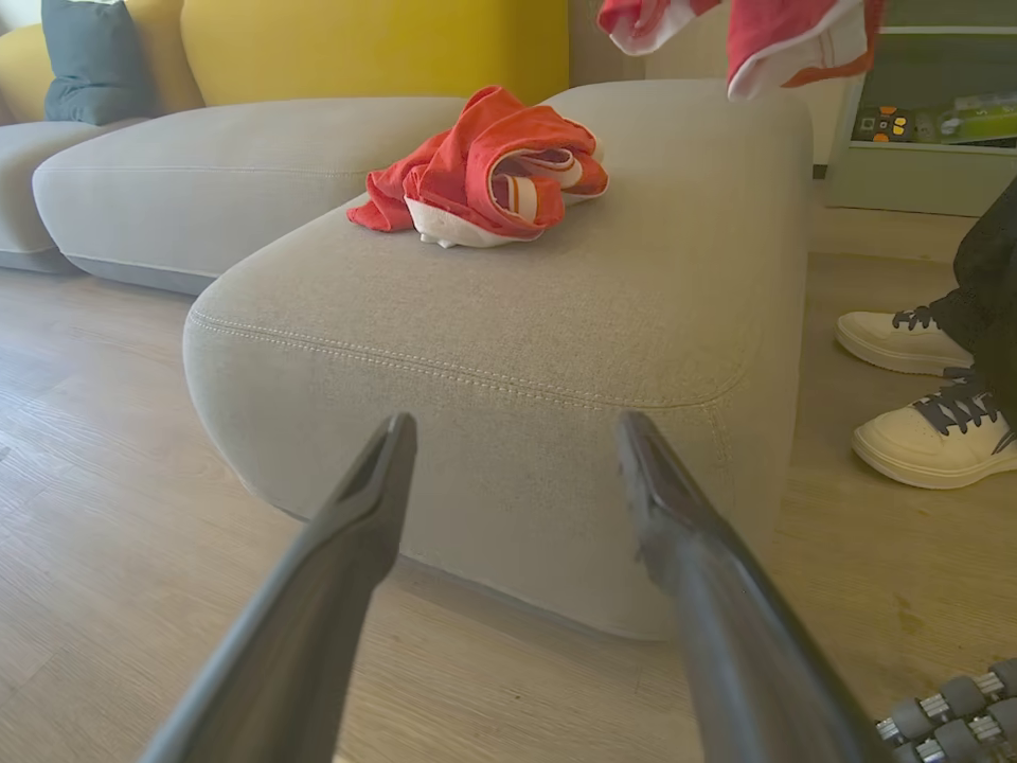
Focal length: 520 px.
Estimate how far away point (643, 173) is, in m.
0.549
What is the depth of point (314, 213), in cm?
87.7
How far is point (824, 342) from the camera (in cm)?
90.9
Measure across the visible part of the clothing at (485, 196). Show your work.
Actual span ≈ 11.6 cm
Opposite edges: (438, 133), (519, 240)
Span in pixels = √((519 − 438)² + (240 − 133)²) = 134 px
